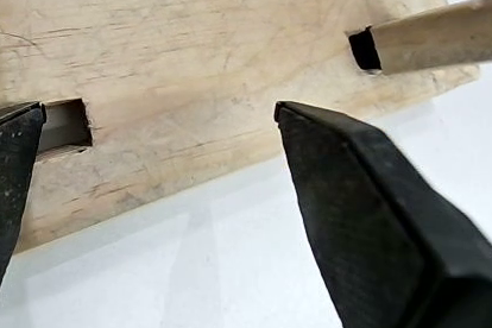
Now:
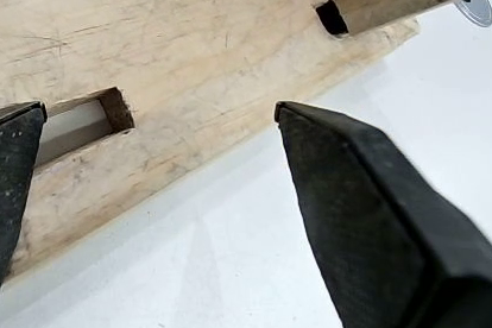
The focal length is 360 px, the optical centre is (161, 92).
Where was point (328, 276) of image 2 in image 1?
on the gripper
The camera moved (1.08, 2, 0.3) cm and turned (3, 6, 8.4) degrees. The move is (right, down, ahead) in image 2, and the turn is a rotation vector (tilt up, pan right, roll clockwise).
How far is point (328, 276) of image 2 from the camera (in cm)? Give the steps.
In image 1: it moves with the camera, so can't triangulate
Estimated depth ≈ 7.3 cm
